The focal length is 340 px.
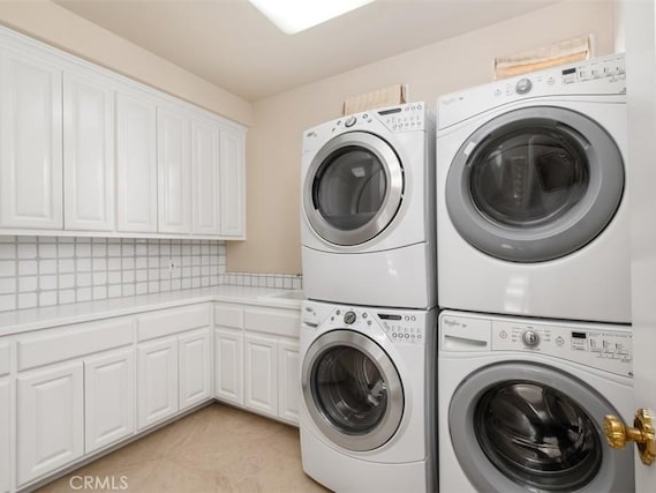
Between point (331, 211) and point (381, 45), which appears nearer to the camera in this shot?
point (331, 211)

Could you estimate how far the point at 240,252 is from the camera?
3.24 m

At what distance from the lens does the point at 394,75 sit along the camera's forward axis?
2.41m

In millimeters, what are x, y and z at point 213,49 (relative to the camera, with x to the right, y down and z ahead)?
(-773, -1338, 2308)

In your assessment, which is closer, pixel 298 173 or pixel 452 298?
pixel 452 298

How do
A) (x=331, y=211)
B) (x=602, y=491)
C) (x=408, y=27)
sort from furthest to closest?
1. (x=408, y=27)
2. (x=331, y=211)
3. (x=602, y=491)

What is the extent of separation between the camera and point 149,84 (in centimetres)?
236

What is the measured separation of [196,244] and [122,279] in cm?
71

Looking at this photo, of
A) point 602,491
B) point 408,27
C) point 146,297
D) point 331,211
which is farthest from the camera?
point 146,297

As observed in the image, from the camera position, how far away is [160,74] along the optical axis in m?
2.42

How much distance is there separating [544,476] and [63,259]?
2.77 meters

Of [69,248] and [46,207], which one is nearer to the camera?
[46,207]

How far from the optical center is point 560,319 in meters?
1.17

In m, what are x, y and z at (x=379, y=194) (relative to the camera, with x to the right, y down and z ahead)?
(0.24, -0.24, 1.57)

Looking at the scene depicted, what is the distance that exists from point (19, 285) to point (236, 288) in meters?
1.45

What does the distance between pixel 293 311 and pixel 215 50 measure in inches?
72.5

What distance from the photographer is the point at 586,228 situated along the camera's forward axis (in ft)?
3.58

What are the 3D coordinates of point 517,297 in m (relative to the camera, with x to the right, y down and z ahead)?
(0.69, 0.18, 1.23)

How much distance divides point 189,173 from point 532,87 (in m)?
2.34

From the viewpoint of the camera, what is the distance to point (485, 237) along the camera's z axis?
127 cm

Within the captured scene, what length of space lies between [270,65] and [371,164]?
1.47 m

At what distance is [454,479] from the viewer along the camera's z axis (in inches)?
52.1

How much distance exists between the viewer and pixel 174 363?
2263 millimetres
